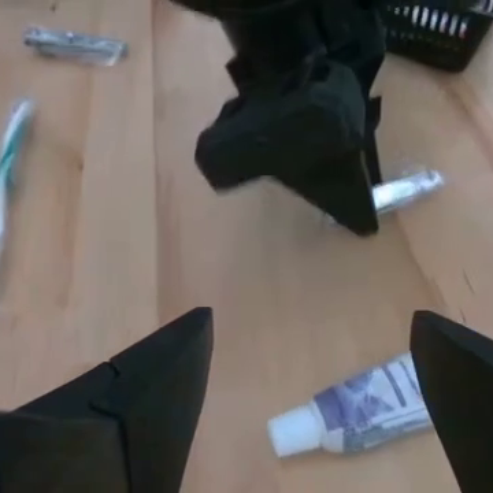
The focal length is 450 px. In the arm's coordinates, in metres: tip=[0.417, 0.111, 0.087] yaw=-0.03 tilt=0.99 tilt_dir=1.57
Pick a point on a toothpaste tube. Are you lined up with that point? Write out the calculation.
Toothpaste tube: at (354, 408)
Where the gripper would land if lowered vertically: (313, 416)
Offset right in the picture ≈ 0.017 m
Offset up in the picture ≈ 0.003 m
Picture right, in the arm's axes = (cos(yaw), sin(yaw)) = (cos(-0.03), sin(-0.03)) = (1.000, -0.030)
Picture up, in the arm's axes = (-sin(yaw), cos(yaw)) = (0.030, 1.000)
Move = offset right × picture right + offset up × picture up = 0.017 × (1.000, -0.030) + 0.003 × (0.030, 1.000) = (0.017, 0.002) m
New position = tip + move = (0.417, 0.111) + (0.017, 0.002) = (0.434, 0.113) m
Distance to move = √(0.017² + 0.002²) = 0.017 m
Lined up (within 0.02 m)? 0.017 < 0.02, so yes
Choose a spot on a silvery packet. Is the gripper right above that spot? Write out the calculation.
Silvery packet: at (406, 191)
Where the gripper would land if lowered vertically: (313, 416)
Offset right in the picture ≈ 0.059 m
Offset up in the picture ≈ 0.128 m
Picture right, in the arm's axes = (cos(yaw), sin(yaw)) = (cos(-0.03), sin(-0.03)) = (1.000, -0.030)
Picture up, in the arm's axes = (-sin(yaw), cos(yaw)) = (0.030, 1.000)
Move = offset right × picture right + offset up × picture up = 0.059 × (1.000, -0.030) + 0.128 × (0.030, 1.000) = (0.063, 0.126) m
New position = tip + move = (0.417, 0.111) + (0.063, 0.126) = (0.480, 0.237) m
Distance to move = √(0.063² + 0.126²) = 0.141 m
Lined up (within 0.02 m)? 0.141 ≥ 0.02, so no
